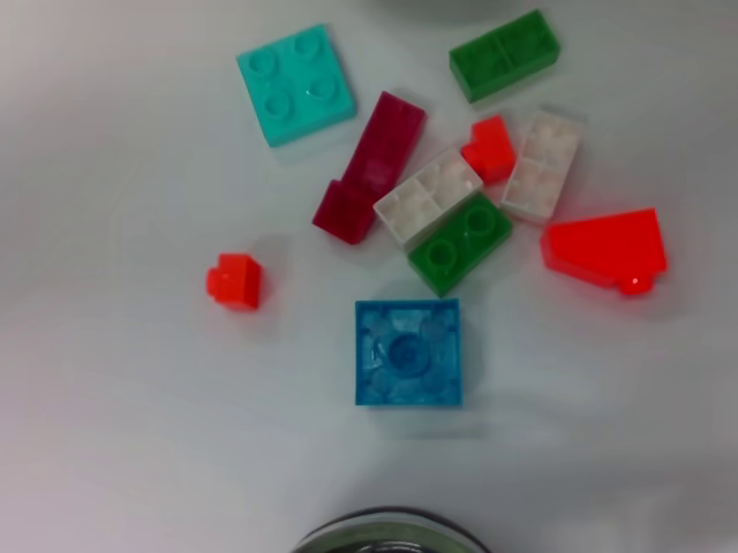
Operator: Looking at this photo, what's the depth of the spot at <502, 357> in inches?
Robot: 8.5 inches
Operator: Find a blue square block and give the pixel.
Robot: <409, 351>
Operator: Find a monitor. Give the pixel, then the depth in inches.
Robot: No monitor visible
Operator: Compute the depth of the small red cube at <233, 280> in camera coordinates. Answer in inches.
Robot: 8.4 inches
Operator: More than 4 inches between the camera and the spot at <262, 528>? (Y/N)
Robot: Y
